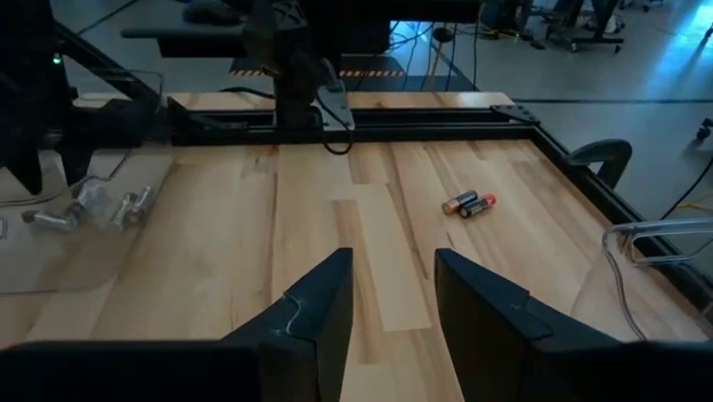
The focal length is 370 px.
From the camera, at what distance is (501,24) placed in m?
4.557

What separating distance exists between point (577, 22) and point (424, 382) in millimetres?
5454

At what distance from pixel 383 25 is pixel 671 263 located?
2.199 feet

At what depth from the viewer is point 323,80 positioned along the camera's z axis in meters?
0.501

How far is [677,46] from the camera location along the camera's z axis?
4.394 metres

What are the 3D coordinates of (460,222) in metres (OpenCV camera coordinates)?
(0.117, 0.024, 0.417)

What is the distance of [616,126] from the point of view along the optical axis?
8.749 feet

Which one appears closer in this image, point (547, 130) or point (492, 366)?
point (492, 366)

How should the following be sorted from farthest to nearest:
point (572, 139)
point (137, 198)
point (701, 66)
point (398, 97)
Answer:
point (701, 66) → point (572, 139) → point (398, 97) → point (137, 198)

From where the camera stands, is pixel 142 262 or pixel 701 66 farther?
pixel 701 66

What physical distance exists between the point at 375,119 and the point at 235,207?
26.0 cm

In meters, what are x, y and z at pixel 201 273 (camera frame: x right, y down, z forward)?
(-0.143, 0.067, 0.341)

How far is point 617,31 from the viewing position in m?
4.529

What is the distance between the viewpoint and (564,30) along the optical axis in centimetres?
432.1

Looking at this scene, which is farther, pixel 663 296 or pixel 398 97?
pixel 398 97

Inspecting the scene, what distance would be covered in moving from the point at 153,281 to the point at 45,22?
228mm

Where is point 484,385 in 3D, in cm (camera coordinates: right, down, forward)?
(2.6, 3.7, 7.4)

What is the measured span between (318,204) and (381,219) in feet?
0.244

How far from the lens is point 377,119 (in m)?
0.568

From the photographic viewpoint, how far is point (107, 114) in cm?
32.4

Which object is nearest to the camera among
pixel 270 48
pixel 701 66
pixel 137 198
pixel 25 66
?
pixel 25 66

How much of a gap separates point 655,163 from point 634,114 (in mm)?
770

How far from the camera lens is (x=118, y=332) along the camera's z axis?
0.290 meters
